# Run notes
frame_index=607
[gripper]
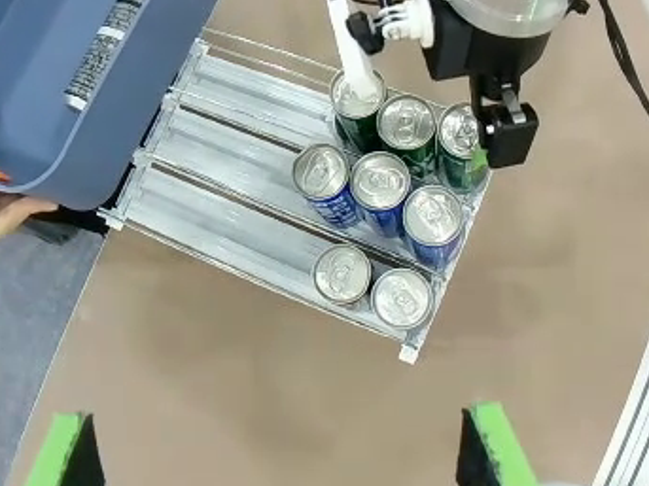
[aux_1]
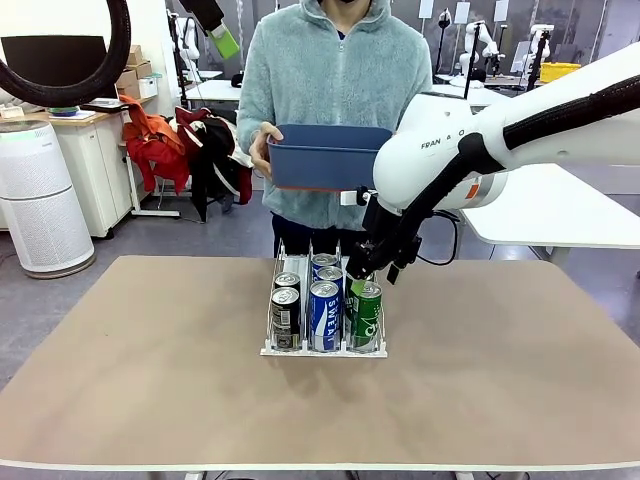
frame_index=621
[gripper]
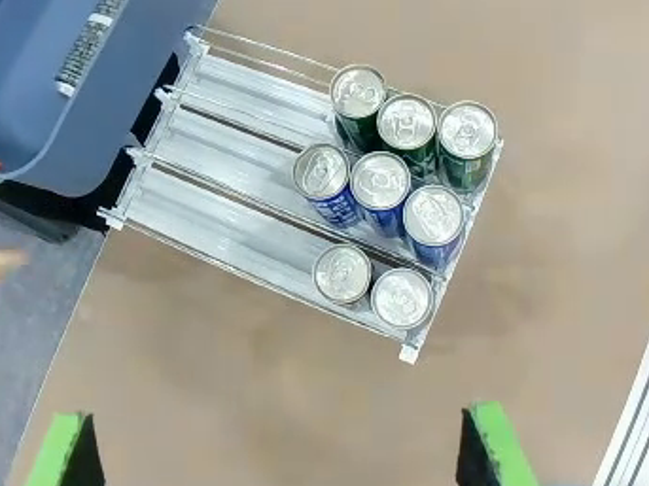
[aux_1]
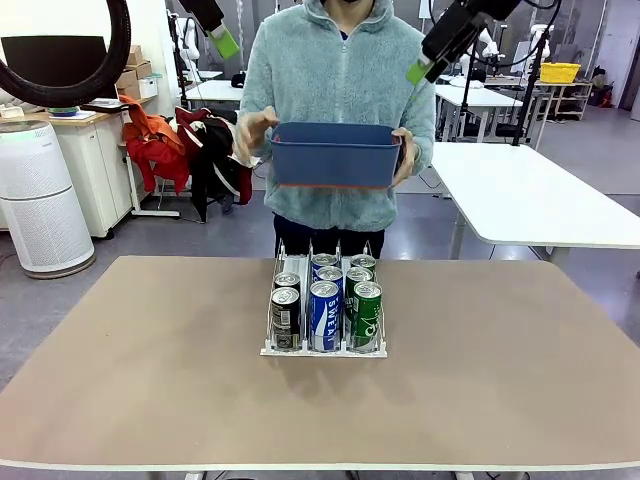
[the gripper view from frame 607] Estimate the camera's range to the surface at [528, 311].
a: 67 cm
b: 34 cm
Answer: a
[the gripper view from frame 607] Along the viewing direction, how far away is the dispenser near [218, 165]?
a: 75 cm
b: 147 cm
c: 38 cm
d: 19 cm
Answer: a
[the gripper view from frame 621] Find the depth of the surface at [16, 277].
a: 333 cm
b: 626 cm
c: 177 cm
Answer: c
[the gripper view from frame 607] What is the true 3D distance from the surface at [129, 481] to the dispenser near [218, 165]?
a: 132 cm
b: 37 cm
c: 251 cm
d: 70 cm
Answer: b
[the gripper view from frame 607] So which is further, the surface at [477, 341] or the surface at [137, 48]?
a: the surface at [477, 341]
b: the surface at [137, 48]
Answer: a
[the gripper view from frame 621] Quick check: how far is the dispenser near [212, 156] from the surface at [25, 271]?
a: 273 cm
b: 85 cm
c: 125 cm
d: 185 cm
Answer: c
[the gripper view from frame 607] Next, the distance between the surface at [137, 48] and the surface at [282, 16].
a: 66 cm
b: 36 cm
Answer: b
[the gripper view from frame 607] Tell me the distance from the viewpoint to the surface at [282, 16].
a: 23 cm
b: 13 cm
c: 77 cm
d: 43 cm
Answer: c
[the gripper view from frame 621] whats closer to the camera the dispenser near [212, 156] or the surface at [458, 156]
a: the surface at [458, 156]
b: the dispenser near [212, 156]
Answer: a
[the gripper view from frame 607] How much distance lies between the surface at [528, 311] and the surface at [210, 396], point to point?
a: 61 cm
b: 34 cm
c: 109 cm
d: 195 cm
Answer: b
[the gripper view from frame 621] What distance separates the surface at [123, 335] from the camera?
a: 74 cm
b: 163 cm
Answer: a
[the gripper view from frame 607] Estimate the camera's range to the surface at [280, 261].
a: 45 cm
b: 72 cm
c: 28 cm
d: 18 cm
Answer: b
